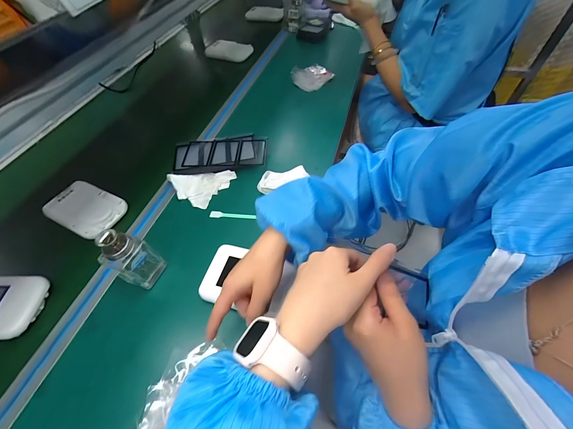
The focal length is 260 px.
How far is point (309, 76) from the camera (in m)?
0.766
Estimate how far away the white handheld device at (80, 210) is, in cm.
52.7
